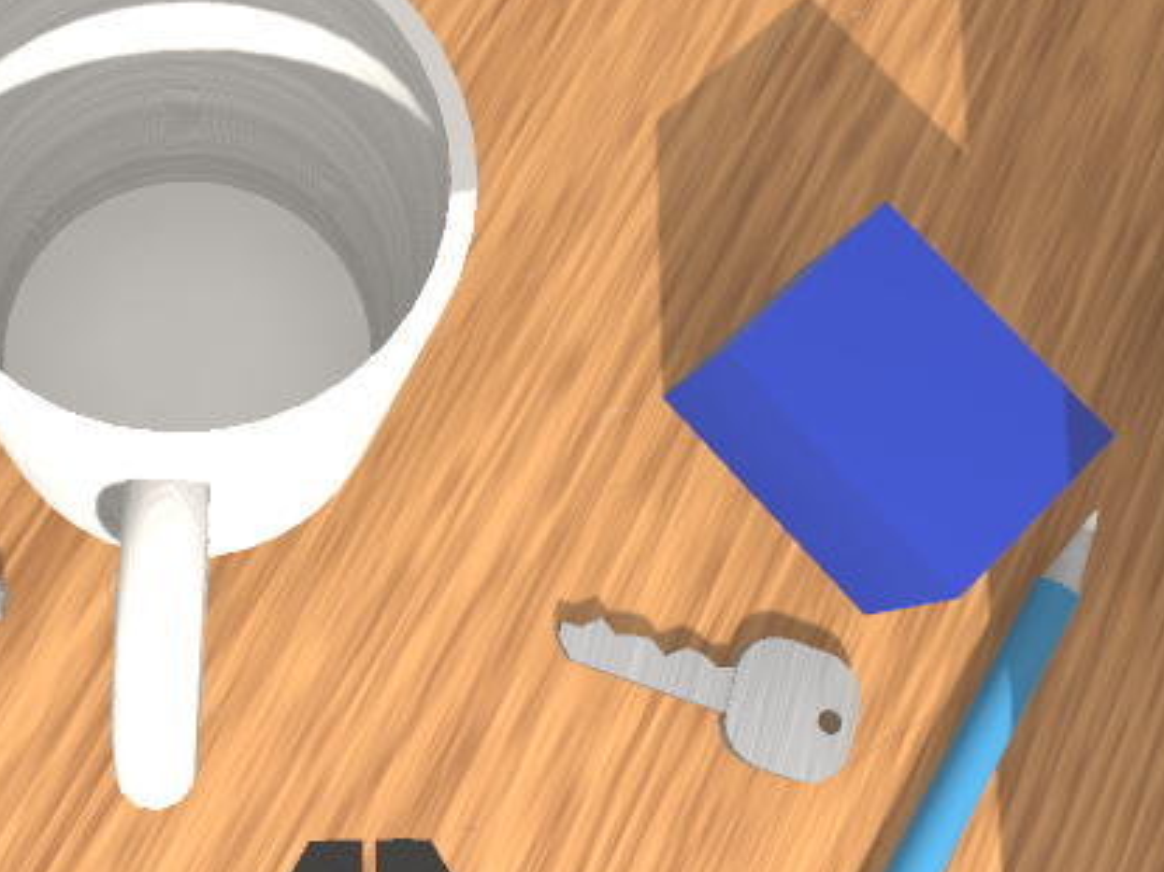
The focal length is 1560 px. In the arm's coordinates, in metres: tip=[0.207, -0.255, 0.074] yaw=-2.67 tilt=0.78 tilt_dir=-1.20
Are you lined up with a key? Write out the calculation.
Key: pixel (744, 693)
Spot straight below the gripper: (285, 797)
Error right in the image ≈ 0.074 m
Error up in the image ≈ 0.015 m
Image right, in the arm's axes = (cos(yaw), sin(yaw)) = (cos(-2.67), sin(-2.67)) = (-0.891, -0.454)
Image up, in the arm's axes = (-sin(yaw), cos(yaw)) = (0.454, -0.891)
Move = error right × image right + error up × image up = 0.074 × (-0.891, -0.454) + 0.015 × (0.454, -0.891) = (-0.059, -0.047) m
New position = tip + move = (0.207, -0.255) + (-0.059, -0.047) = (0.148, -0.302) m
Length of the move = √((-0.059)² + (-0.047)²) = 0.075 m
Lined up (within 0.02 m)? 0.075 ≥ 0.02, so no
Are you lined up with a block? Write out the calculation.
Block: pixel (890, 419)
Spot straight below the gripper: (285, 797)
Error right in the image ≈ 0.089 m
Error up in the image ≈ 0.054 m
Image right, in the arm's axes = (cos(yaw), sin(yaw)) = (cos(-2.67), sin(-2.67)) = (-0.891, -0.454)
Image up, in the arm's axes = (-sin(yaw), cos(yaw)) = (0.454, -0.891)
Move = error right × image right + error up × image up = 0.089 × (-0.891, -0.454) + 0.054 × (0.454, -0.891) = (-0.055, -0.089) m
New position = tip + move = (0.207, -0.255) + (-0.055, -0.089) = (0.152, -0.344) m
Length of the move = √((-0.055)² + (-0.089)²) = 0.105 m
Lined up (within 0.02 m)? 0.105 ≥ 0.02, so no
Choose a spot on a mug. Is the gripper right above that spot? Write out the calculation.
Mug: pixel (175, 242)
Spot straight below the gripper: (285, 797)
Error right in the image ≈ -0.019 m
Error up in the image ≈ 0.090 m
Image right, in the arm's axes = (cos(yaw), sin(yaw)) = (cos(-2.67), sin(-2.67)) = (-0.891, -0.454)
Image up, in the arm's axes = (-sin(yaw), cos(yaw)) = (0.454, -0.891)
Move = error right × image right + error up × image up = -0.019 × (-0.891, -0.454) + 0.090 × (0.454, -0.891) = (0.058, -0.072) m
New position = tip + move = (0.207, -0.255) + (0.058, -0.072) = (0.265, -0.327) m
Length of the move = √(0.058² + (-0.072)²) = 0.092 m
Lined up (within 0.02 m)? 0.092 ≥ 0.02, so no
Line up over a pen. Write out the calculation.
Pen: pixel (960, 775)
Spot straight below the gripper: (285, 797)
Error right in the image ≈ 0.108 m
Error up in the image ≈ 0.002 m
Image right, in the arm's axes = (cos(yaw), sin(yaw)) = (cos(-2.67), sin(-2.67)) = (-0.891, -0.454)
Image up, in the arm's axes = (-sin(yaw), cos(yaw)) = (0.454, -0.891)
Move = error right × image right + error up × image up = 0.108 × (-0.891, -0.454) + 0.002 × (0.454, -0.891) = (-0.095, -0.051) m
New position = tip + move = (0.207, -0.255) + (-0.095, -0.051) = (0.112, -0.306) m
Length of the move = √((-0.095)² + (-0.051)²) = 0.108 m
Lined up before the move (within 0.02 m)? 0.108 ≥ 0.02, so no
